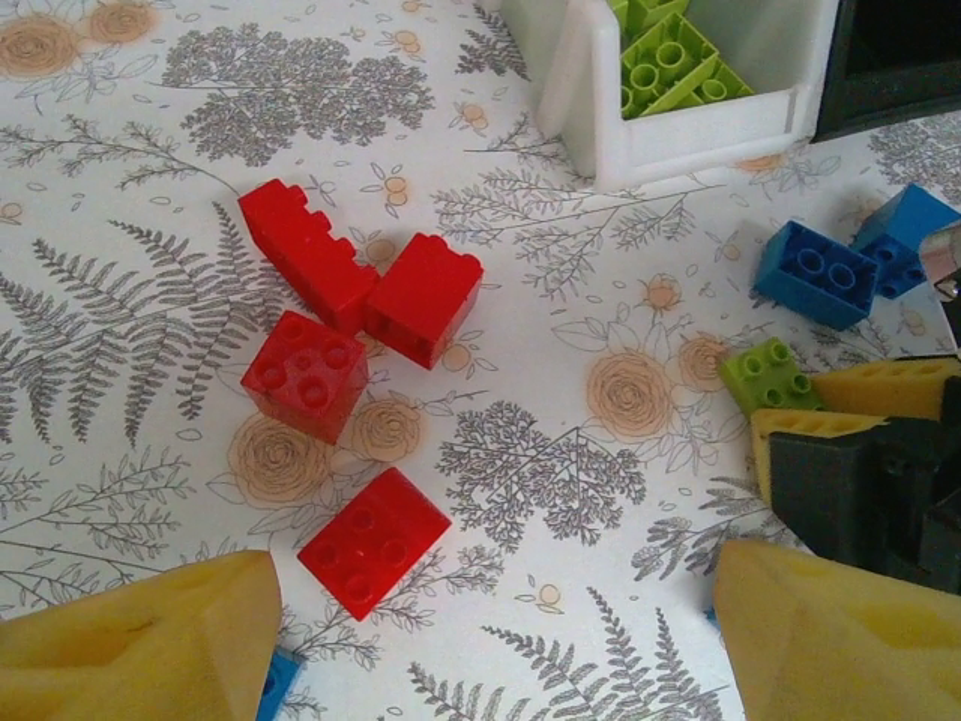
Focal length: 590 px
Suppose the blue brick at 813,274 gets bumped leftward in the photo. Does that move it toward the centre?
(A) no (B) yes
(B) yes

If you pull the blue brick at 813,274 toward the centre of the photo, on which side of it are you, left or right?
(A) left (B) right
(A) left

